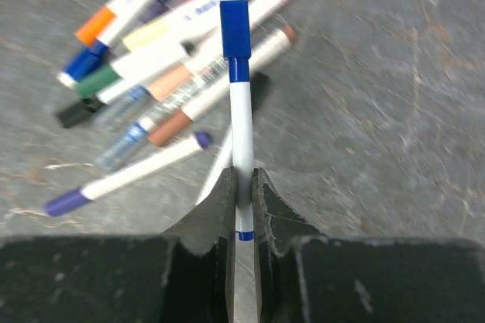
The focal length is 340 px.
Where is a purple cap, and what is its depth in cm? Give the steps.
Location: (70, 201)
Edges: (46, 212), (82, 195)
Apparent size = √((82 - 46)² + (212 - 195)²) = 40 px
Actual size ≈ 2.8 cm
Distance = focal length · actual size / apparent size = 340 · 2.8 / 40 = 23.8 cm
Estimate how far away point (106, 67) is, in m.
0.22
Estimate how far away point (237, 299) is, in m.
0.23
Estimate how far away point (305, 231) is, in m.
0.08
